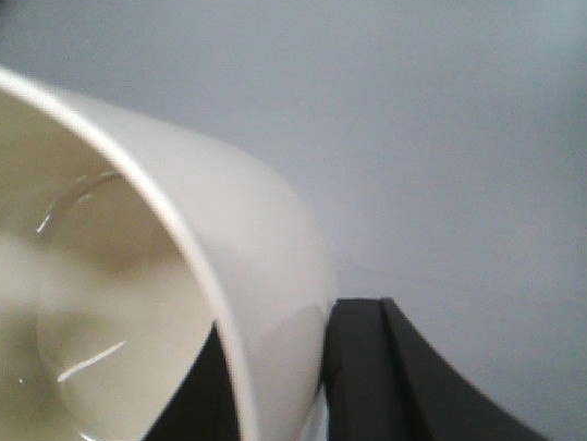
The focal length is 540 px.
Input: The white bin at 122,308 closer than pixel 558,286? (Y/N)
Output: Y.
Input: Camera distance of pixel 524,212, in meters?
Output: Depth: 1.251 m.
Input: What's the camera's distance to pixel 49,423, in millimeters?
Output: 163 mm from the camera.
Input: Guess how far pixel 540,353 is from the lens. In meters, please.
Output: I'd estimate 1.066 m.
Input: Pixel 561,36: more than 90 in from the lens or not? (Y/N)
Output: N.
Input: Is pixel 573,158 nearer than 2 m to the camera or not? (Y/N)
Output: Y.
